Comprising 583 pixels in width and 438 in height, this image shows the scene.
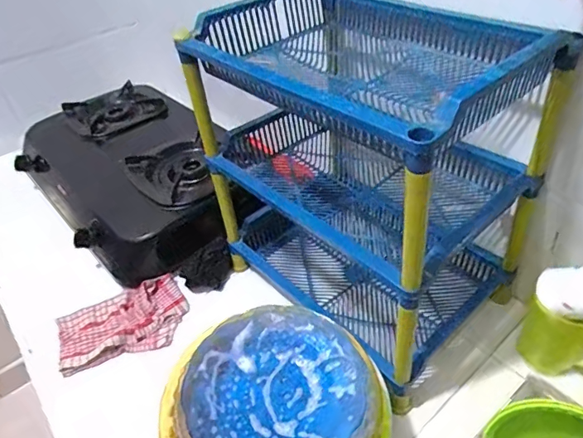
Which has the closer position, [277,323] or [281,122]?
[277,323]

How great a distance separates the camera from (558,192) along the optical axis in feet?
1.88

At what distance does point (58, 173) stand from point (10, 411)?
102.7cm

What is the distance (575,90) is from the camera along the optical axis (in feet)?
1.65

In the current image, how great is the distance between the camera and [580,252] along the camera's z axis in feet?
1.92

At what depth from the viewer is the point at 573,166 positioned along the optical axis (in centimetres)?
54.5

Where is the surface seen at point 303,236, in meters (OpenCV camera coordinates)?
(0.024, 0.033, 0.864)

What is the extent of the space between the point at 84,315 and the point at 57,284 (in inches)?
20.61

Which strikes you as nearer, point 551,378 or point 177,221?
point 551,378

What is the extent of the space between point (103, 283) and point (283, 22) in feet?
3.12

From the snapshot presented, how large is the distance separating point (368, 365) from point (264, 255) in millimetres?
371

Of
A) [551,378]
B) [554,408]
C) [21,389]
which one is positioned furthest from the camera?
[21,389]

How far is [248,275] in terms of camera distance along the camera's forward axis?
83.9 cm

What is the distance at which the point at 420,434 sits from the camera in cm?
59.1

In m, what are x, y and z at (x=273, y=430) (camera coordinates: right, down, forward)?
(-0.017, 0.211, 0.473)

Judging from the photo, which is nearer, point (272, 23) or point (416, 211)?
point (416, 211)

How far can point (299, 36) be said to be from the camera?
675mm

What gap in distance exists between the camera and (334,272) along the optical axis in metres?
0.81

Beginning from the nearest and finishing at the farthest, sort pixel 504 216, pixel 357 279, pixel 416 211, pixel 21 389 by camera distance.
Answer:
1. pixel 416 211
2. pixel 504 216
3. pixel 357 279
4. pixel 21 389

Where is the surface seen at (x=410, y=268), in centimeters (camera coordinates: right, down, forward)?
(11.5, 4.7, 44.2)

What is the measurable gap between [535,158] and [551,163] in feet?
0.07

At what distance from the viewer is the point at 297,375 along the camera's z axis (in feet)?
1.69

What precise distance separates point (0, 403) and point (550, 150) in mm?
1863
